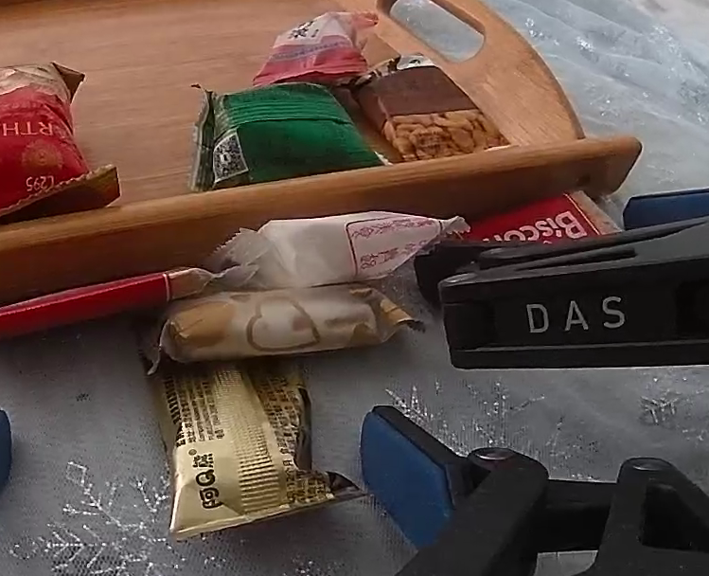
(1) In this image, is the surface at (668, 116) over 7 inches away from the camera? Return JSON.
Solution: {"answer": true}
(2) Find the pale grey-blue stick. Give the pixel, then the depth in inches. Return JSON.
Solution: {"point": null, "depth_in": null}
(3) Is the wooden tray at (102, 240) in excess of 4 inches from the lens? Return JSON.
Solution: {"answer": true}
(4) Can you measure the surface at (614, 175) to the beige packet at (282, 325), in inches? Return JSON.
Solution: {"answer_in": 6.3}
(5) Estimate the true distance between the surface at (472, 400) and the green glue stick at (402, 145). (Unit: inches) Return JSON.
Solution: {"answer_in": null}
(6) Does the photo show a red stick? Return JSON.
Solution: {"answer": true}
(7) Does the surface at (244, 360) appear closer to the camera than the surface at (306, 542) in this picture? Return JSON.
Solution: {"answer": false}
